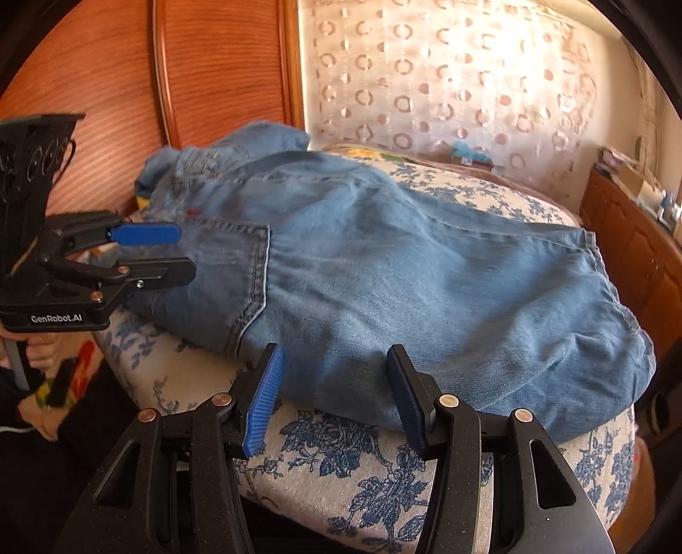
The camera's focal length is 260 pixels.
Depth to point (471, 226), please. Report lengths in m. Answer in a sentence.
From the viewpoint of this photo, point (471, 226) is 0.236 m away.
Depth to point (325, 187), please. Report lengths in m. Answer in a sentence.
From the viewpoint of this photo, point (325, 187) is 0.215 m away.
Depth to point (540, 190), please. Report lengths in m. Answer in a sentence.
From the viewpoint of this photo, point (540, 190) is 1.441 m away.
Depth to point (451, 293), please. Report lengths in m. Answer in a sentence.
From the viewpoint of this photo, point (451, 293) is 0.159 m away.
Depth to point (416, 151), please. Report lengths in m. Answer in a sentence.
From the viewpoint of this photo, point (416, 151) is 1.819 m away.
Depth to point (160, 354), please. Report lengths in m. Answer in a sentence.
From the viewpoint of this photo, point (160, 354) is 0.156 m away.
